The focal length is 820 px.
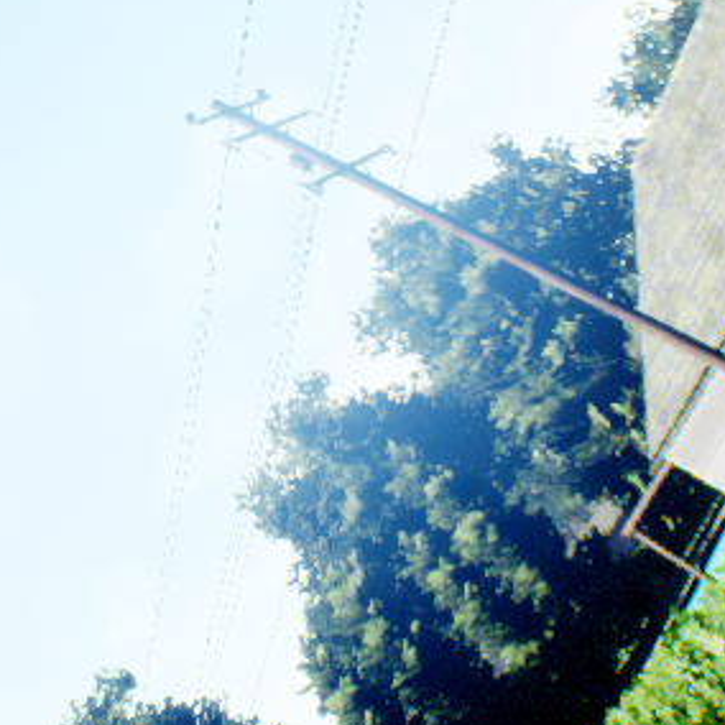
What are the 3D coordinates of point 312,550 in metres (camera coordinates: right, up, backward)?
(-4.44, -14.09, -68.18)

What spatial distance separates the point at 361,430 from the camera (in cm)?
6351

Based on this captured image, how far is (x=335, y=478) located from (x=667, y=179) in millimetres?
37187

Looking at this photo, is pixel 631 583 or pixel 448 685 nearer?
pixel 448 685

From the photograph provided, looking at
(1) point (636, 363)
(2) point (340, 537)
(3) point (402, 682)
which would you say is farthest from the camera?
(2) point (340, 537)

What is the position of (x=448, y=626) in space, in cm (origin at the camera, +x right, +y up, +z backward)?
(500, -1697, -6118)

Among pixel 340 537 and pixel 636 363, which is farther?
pixel 340 537

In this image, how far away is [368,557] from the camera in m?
60.1

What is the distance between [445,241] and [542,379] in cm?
1064

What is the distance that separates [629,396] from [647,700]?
35405 mm

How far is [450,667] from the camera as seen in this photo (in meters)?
45.3

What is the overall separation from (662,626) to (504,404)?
1628cm

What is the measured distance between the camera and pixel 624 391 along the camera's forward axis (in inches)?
1961

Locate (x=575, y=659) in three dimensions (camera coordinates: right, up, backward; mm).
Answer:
(10149, -14427, -48029)

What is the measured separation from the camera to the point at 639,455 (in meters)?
53.1

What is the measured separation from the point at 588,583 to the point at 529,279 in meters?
17.3

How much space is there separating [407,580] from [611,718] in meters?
42.6

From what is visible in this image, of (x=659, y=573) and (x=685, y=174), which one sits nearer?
(x=685, y=174)

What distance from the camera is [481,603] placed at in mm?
49611

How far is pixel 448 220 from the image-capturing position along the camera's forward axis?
501 inches

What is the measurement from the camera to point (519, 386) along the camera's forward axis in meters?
56.3

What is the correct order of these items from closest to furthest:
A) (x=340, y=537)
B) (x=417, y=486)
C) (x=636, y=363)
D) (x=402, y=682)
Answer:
1. (x=402, y=682)
2. (x=636, y=363)
3. (x=417, y=486)
4. (x=340, y=537)

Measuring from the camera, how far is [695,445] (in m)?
24.1
